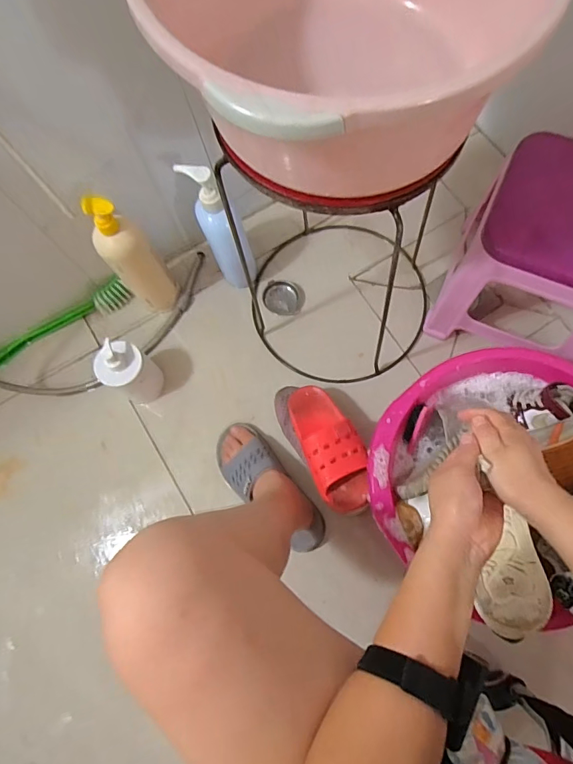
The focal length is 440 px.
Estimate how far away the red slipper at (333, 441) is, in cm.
73.0
